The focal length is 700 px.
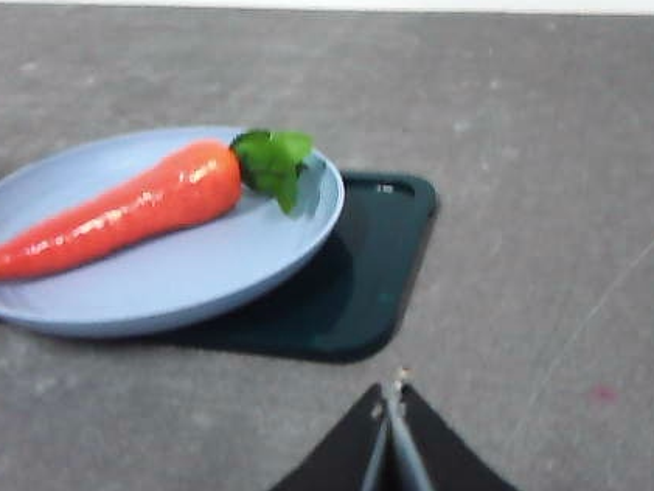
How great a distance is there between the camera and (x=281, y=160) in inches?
15.40

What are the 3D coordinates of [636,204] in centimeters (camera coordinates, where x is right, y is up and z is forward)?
(18.0, 2.4, 39.5)

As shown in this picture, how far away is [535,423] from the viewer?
0.272 m

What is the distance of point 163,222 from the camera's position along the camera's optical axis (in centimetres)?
38.4

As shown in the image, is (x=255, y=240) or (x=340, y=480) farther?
(x=255, y=240)

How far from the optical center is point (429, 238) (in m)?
0.387

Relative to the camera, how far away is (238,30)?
0.731 m

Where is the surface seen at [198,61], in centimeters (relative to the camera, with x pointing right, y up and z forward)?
(-11.7, 16.8, 66.2)

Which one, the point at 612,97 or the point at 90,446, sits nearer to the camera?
the point at 90,446

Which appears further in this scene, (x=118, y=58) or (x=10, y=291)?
(x=118, y=58)

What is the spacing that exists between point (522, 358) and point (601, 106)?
0.933 feet

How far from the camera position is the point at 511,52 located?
62.1 cm

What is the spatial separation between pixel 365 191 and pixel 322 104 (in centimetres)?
15.3

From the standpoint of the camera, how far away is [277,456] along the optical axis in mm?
273

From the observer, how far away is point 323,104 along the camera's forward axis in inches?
21.89

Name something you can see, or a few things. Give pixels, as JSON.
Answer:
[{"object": "plate", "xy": [193, 292]}]

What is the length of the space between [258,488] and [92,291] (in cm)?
15.0

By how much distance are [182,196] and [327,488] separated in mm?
309
